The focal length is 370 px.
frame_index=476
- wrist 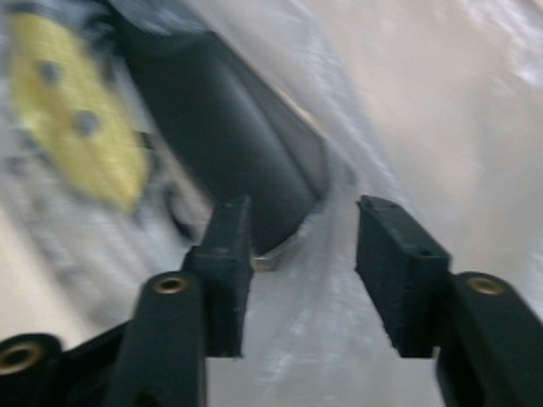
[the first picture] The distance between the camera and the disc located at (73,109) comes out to 168 mm.
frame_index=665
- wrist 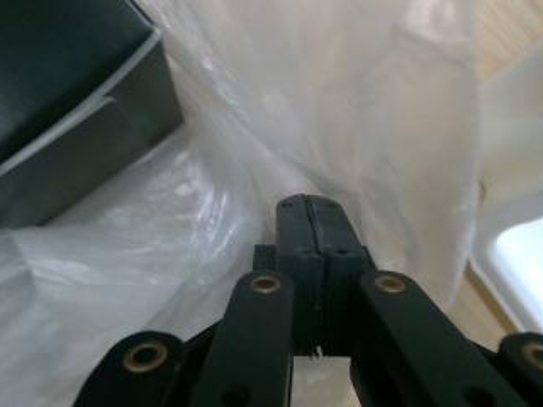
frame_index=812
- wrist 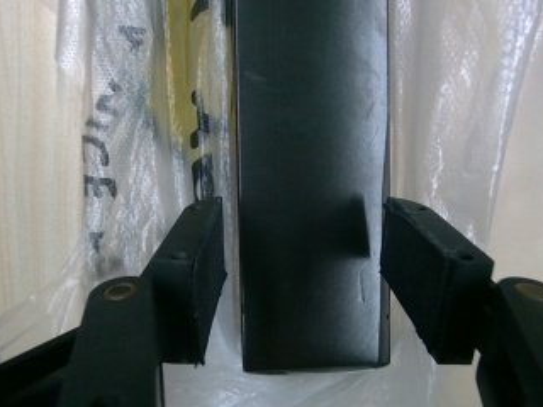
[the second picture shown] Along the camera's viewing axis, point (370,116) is 153 mm out.
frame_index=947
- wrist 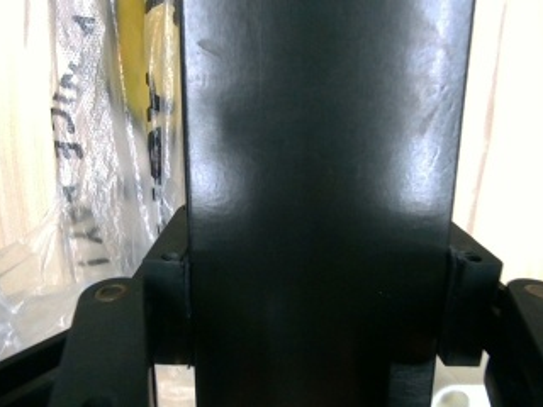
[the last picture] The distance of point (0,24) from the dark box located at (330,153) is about 206 mm.
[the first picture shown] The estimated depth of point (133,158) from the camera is 173 mm.
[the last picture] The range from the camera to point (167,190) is 175 mm.
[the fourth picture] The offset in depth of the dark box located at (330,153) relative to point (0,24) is -115 mm.
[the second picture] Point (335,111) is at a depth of 152 mm.
